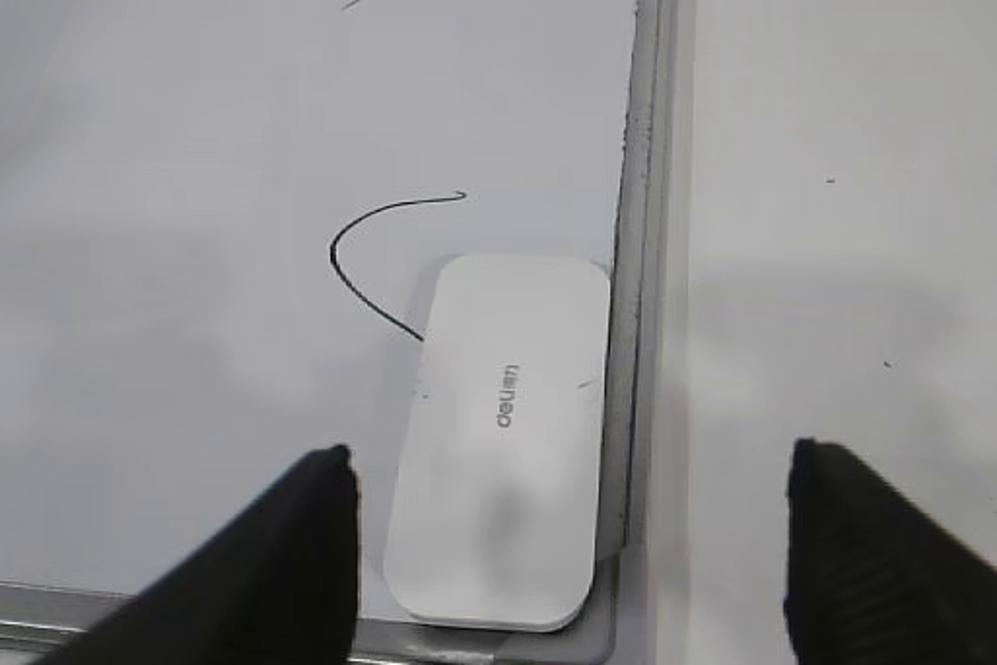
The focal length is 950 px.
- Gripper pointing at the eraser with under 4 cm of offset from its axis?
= no
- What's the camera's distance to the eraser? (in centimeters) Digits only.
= 29.4
